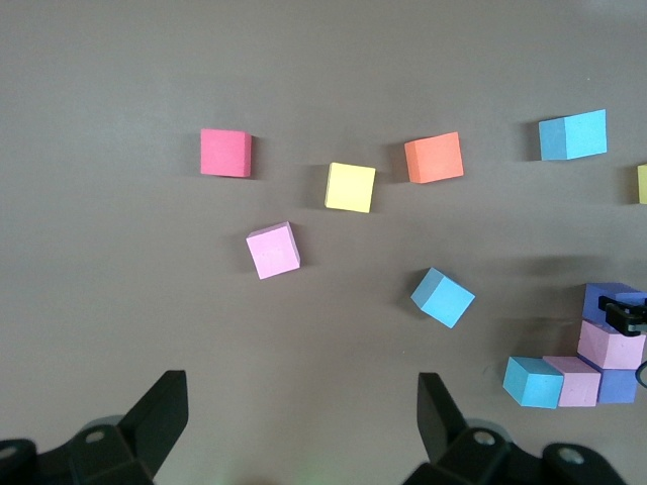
Scanning the gripper right-to-left across the camera view, does it line up with the pink foam cube located at x=225, y=151 before or after crossing where it is now? Answer: after
If the gripper sweeps from the far right of the camera view to the far left, does it pass the pale pink block located at x=273, y=247 before or after passing its current position? Answer: after
